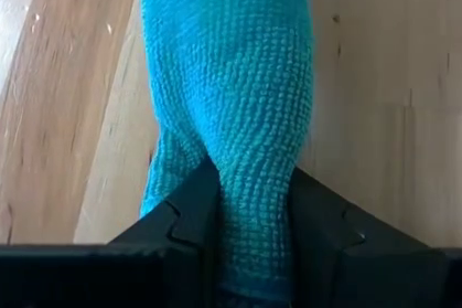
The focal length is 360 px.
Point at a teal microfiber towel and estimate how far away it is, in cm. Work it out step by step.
Pixel: (227, 20)
Opposite edges: (154, 107), (311, 107)
Size in pixels = 311 - 154 = 157 px
Real size ≈ 4.0 cm
Distance = focal length · real size / size in pixels = 360 · 4.0 / 157 = 9.2 cm
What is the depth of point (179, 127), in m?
0.09
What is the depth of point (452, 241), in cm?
9.4
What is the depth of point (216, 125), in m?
0.09
